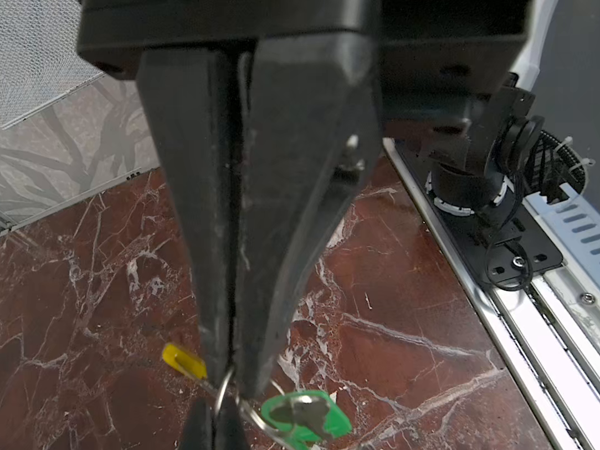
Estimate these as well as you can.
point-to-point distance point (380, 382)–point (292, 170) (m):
0.341
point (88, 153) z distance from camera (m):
0.634
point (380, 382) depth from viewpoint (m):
0.376
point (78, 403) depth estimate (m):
0.420
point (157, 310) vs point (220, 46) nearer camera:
point (220, 46)
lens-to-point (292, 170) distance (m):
0.075
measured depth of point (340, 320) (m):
0.412
